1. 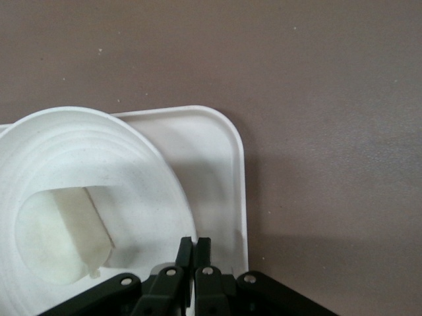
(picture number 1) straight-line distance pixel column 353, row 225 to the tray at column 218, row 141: 10 cm
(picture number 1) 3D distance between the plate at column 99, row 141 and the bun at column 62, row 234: 7 cm
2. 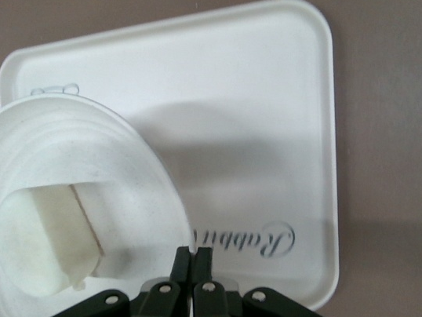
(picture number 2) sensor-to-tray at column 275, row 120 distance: 22 cm
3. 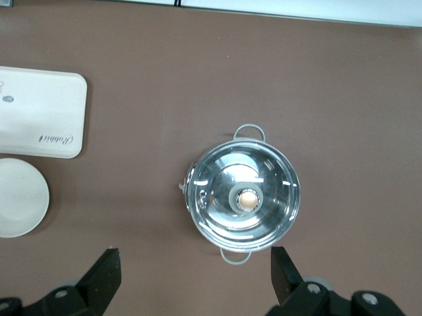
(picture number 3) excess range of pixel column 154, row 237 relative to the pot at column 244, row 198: 17 cm
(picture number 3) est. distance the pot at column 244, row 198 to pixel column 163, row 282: 36 cm
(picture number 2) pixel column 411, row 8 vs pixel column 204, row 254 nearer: Pixel column 204, row 254
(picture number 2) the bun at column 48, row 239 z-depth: 17 cm
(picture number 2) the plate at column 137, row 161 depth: 18 cm
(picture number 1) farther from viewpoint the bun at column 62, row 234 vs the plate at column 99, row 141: The plate
